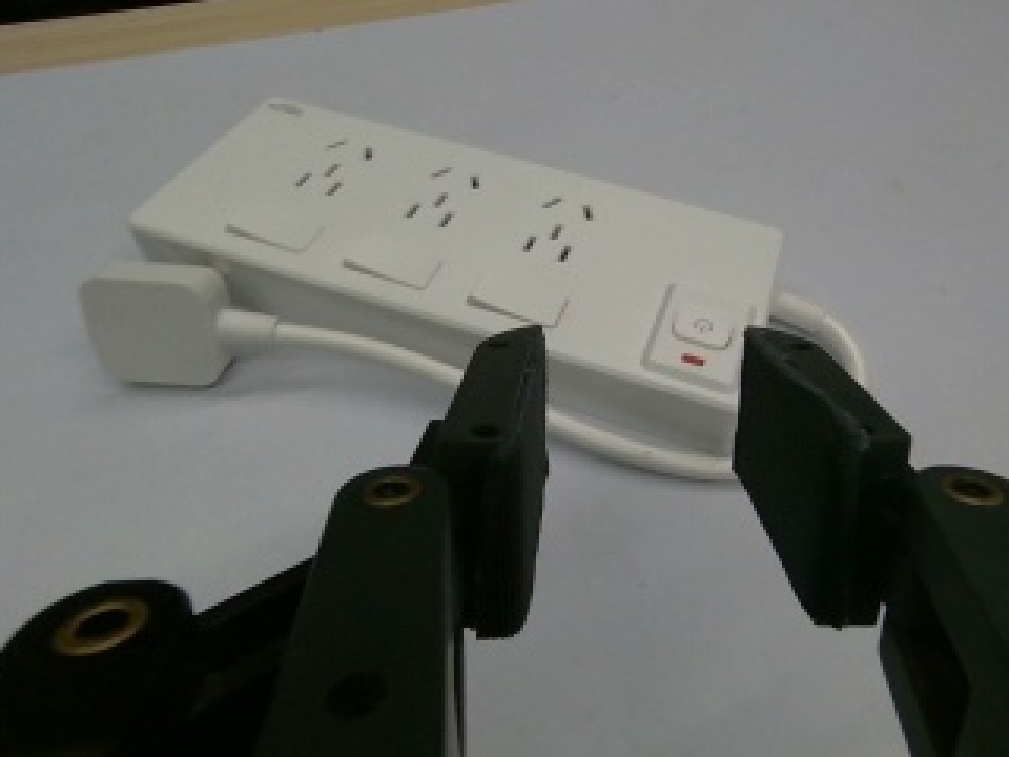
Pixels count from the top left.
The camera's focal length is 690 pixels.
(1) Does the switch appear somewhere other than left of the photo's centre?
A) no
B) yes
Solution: B
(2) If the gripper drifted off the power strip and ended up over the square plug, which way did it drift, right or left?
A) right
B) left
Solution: B
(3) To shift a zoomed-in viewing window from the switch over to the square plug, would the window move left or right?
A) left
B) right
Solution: A
